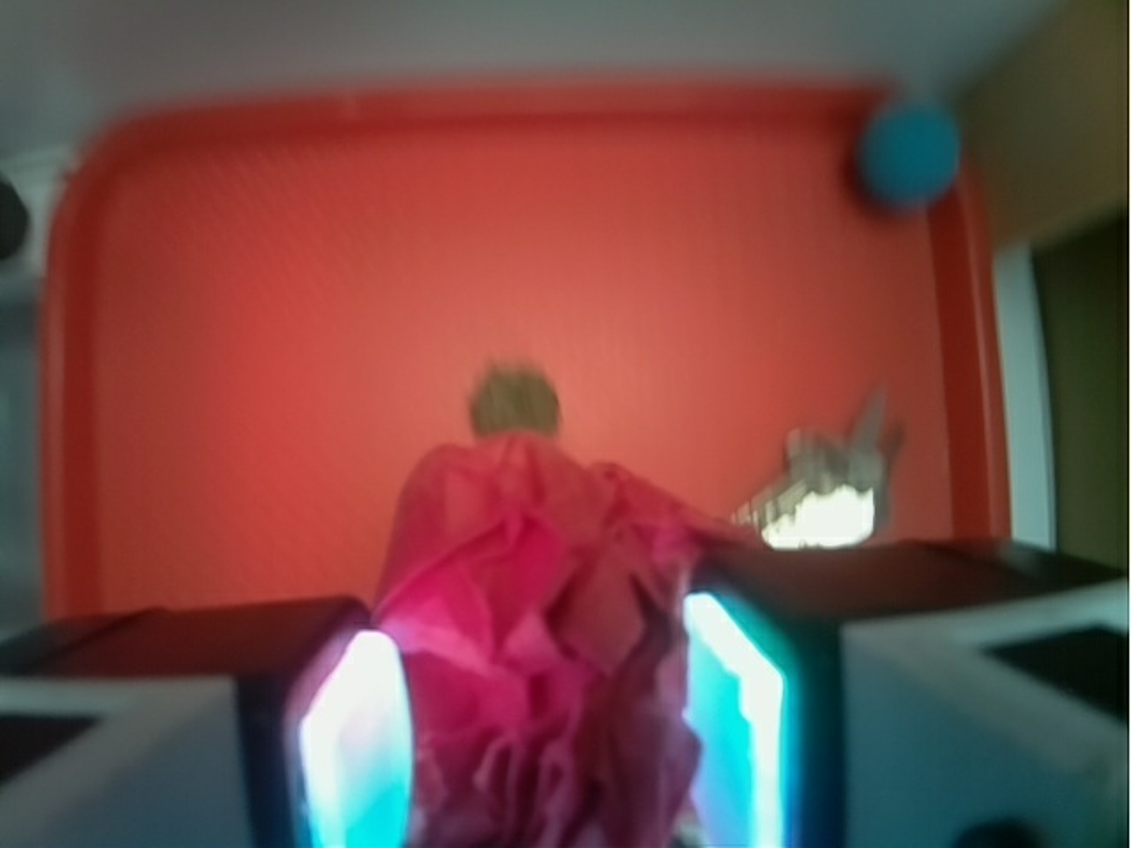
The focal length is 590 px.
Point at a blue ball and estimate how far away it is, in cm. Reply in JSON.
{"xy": [910, 154], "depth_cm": 23.3}
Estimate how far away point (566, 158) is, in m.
0.26
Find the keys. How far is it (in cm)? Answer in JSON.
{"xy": [831, 486], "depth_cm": 24.8}
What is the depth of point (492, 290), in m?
0.26
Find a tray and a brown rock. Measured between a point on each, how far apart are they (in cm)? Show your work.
Tray: at (267, 318), depth: about 25.5 cm
Brown rock: at (515, 400), depth: about 25.2 cm
Difference across the image: about 11.6 cm
Depth difference = 25.5 - 25.2 = 0.3 cm
Straight-line distance = sqrt(difference across the image^2 + depth difference^2) = sqrt(11.6^2 + 0.3^2) = 11.6 cm
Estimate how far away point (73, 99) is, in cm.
25.7
